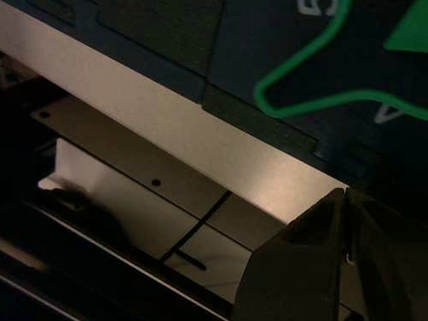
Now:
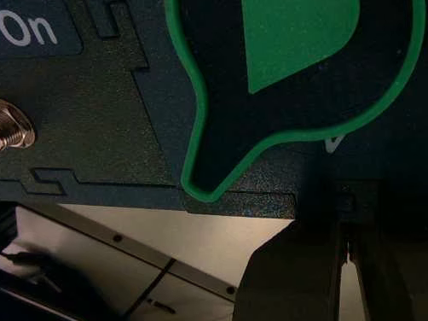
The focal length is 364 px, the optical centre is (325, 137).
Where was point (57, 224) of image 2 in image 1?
[97, 162]
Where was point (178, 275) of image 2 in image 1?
[215, 227]
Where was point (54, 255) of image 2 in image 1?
[90, 196]
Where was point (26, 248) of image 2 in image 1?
[61, 186]
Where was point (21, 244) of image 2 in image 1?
[57, 181]
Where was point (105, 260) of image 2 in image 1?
[141, 205]
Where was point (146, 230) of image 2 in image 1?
[208, 151]
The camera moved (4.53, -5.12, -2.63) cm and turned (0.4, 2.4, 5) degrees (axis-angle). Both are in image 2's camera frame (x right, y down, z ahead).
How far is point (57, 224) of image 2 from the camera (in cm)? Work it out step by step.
Match in image 1: (97, 162)
Lens distortion: small
Corrected for the turn = (97, 162) rotated by (-0.4, -2.4, -5) degrees = (78, 186)
Disparity in y = 186 - 224 = -38 px
Pixels from centre = 186 - 137 = 49 px
Depth = (focal length × move down - pixels from centre × move ahead) / disparity = (364 × (-5.12) - 49 × (-2.63)) / (-38) = (-1863.68 - (-128.87)) / (-38) = -1734.81 / (-38) = 45.7 cm
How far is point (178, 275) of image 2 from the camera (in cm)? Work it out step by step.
Match in image 1: (215, 227)
Lens distortion: small
Corrected for the turn = (215, 227) rotated by (-0.4, -2.4, -5) degrees = (206, 241)
Disparity in y = 241 - 275 = -34 px
Pixels from centre = 241 - 137 = 104 px
Depth = (focal length × move down - pixels from centre × move ahead) / disparity = (364 × (-5.12) - 104 × (-2.63)) / (-34) = (-1863.68 - (-273.52)) / (-34) = -1590.16 / (-34) = 46.8 cm
